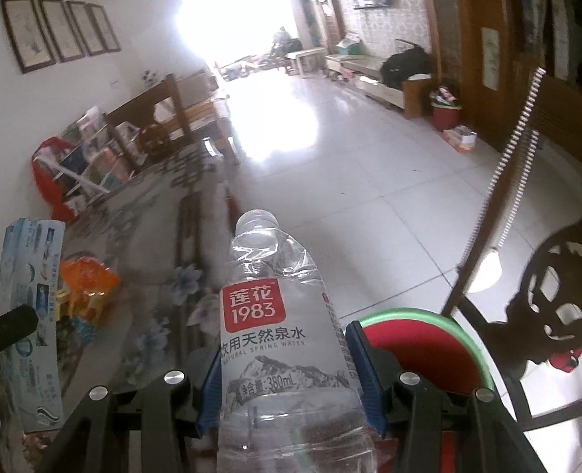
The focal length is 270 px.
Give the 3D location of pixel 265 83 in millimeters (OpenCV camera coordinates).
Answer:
(-455, -2740, 4165)

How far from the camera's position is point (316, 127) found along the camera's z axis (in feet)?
7.584

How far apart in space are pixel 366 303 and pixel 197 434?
1075 millimetres

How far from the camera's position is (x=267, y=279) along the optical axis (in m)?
0.117

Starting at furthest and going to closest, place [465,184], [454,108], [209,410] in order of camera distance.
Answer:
[454,108] > [465,184] > [209,410]

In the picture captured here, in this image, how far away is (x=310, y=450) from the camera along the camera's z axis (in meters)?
0.065

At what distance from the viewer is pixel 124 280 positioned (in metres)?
0.374

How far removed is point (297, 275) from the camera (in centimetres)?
12.7

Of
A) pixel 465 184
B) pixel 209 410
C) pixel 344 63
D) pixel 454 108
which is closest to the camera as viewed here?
pixel 209 410

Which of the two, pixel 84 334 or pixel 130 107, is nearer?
pixel 84 334

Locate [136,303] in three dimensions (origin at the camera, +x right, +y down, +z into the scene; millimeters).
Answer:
(-226, 93, 332)

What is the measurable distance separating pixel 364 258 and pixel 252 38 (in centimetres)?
501.5

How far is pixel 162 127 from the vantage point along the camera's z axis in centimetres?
107.3

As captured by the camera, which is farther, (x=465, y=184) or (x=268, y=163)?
(x=268, y=163)

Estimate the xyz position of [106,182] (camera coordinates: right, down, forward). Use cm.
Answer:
(-94.7, -30.2, 111.8)

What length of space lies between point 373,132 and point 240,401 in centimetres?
225.7

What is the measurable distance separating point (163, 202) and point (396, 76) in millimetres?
2292

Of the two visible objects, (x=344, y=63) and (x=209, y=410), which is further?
(x=344, y=63)

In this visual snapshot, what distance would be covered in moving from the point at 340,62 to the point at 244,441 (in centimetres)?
362.6

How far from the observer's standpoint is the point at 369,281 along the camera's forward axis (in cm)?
111.8

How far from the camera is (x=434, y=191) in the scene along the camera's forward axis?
140.2 cm

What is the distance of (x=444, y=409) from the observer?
0.057m

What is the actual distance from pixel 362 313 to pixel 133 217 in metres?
0.895
